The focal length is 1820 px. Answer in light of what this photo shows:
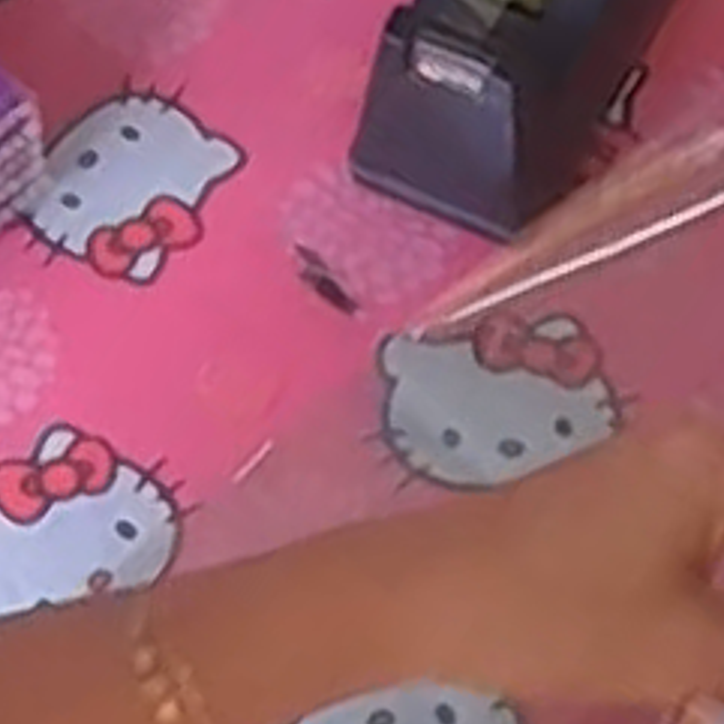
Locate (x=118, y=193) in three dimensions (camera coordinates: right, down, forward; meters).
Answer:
(-0.094, -0.065, 0.706)

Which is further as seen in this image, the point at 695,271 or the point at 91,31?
the point at 91,31

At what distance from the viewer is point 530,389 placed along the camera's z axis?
0.659 metres

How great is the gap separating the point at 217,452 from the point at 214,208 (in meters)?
0.106

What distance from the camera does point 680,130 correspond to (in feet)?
2.335

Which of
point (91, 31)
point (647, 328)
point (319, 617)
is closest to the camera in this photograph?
point (319, 617)

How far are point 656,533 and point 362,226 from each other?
11.47 inches

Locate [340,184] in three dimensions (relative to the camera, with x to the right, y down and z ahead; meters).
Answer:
(-0.008, -0.069, 0.705)

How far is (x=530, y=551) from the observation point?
1.417ft

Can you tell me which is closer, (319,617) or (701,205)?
(319,617)

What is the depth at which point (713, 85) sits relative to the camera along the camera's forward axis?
72.5cm

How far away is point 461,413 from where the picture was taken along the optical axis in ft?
2.151

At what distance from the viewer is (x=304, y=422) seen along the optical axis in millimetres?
657

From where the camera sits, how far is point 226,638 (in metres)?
0.432

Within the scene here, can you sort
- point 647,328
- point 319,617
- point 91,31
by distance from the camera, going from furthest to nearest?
point 91,31 → point 647,328 → point 319,617

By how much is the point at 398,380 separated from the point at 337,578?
234mm

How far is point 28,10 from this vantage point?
29.98 inches

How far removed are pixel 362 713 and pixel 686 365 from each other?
0.176 m

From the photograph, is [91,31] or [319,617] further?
[91,31]

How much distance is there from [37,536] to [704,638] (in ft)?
0.919

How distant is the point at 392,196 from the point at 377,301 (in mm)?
47

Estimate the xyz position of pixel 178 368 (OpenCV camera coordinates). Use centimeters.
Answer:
(-6.7, 0.2, 66.9)

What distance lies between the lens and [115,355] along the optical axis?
2.206ft
